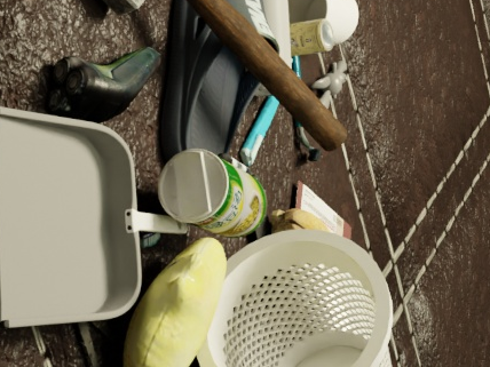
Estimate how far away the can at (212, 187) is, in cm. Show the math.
Edges: (158, 192), (265, 193)
True span across the view ≈ 10.1 cm
Span in the image = √((265 - 158)² + (193 - 192)²) = 107 px
Focal length ≈ 1050 px
Distance = focal length · true span / span in the image = 1050 · 10.1 / 107 = 99.1 cm
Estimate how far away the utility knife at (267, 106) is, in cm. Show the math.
Edges: (296, 56), (242, 164)
True span across the view ≈ 14.0 cm
Span in the image = √((296 - 242)² + (164 - 56)²) = 121 px
Distance = focal length · true span / span in the image = 1050 · 14.0 / 121 = 121.5 cm
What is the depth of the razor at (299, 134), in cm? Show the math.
Edges: (292, 57), (317, 161)
True span across the view ≈ 13.0 cm
Span in the image = √((317 - 292)² + (161 - 57)²) = 107 px
Distance = focal length · true span / span in the image = 1050 · 13.0 / 107 = 127.6 cm
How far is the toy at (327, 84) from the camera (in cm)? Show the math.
Edges: (316, 93), (347, 63)
True span across the view ≈ 5.5 cm
Span in the image = √((347 - 316)² + (93 - 63)²) = 43 px
Distance = focal length · true span / span in the image = 1050 · 5.5 / 43 = 134.3 cm
